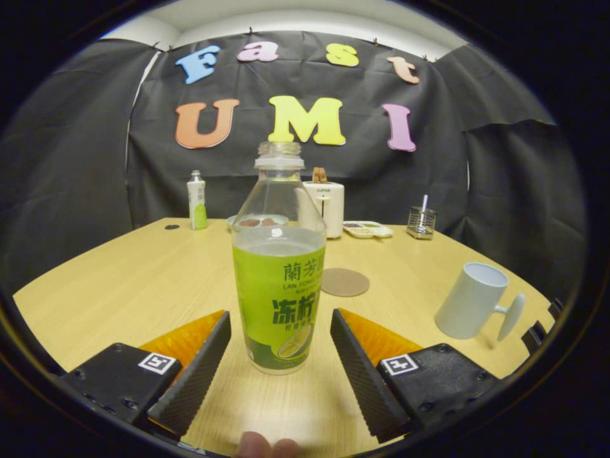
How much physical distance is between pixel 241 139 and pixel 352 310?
33.16 inches

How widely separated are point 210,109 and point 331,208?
780mm

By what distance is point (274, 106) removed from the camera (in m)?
0.778

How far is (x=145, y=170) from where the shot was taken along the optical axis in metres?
0.674

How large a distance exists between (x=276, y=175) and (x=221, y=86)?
1035mm

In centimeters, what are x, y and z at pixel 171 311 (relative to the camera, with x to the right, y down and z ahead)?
(-16.8, 12.2, 20.1)

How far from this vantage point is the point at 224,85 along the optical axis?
2.277 ft

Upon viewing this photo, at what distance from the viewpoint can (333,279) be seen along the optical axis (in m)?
0.331

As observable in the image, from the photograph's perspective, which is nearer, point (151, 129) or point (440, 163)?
point (151, 129)

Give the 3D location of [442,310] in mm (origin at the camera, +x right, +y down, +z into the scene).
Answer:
(183, 118, 199)

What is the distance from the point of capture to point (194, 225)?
571 millimetres

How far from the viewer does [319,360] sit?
15.9cm

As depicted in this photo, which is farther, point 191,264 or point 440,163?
point 440,163

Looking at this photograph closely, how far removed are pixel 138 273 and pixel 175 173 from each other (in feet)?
2.083

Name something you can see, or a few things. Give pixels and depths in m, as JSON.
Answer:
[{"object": "table", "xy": [127, 286], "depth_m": 0.222}]

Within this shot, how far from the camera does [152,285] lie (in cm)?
24.7

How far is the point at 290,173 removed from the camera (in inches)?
4.34
